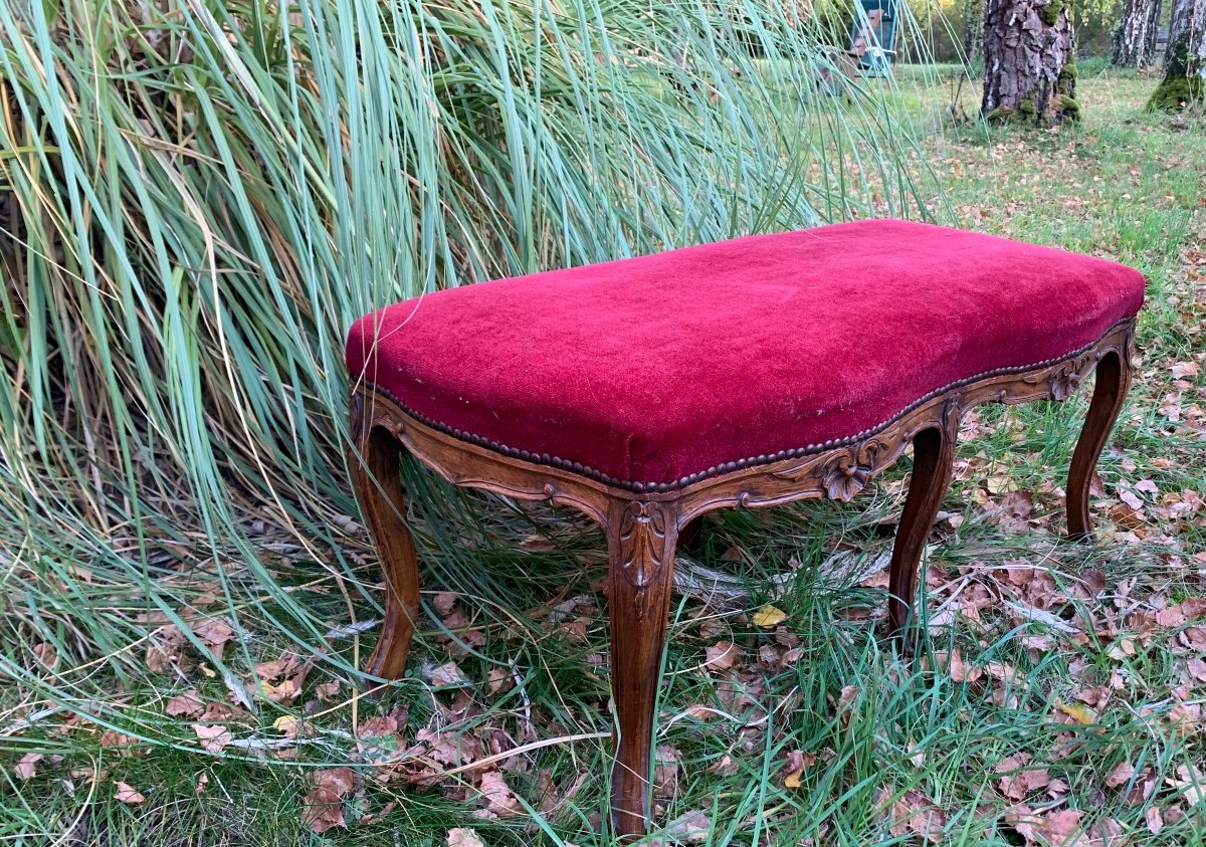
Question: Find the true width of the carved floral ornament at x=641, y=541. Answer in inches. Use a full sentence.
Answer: The width of the carved floral ornament at x=641, y=541 is 2.0 in.

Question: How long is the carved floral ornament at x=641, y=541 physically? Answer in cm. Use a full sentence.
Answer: The real-world length of the carved floral ornament at x=641, y=541 comes to approximately 9.8 cm.

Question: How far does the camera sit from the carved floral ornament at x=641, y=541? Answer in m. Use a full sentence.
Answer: The carved floral ornament at x=641, y=541 sits 1.677 m from the camera.

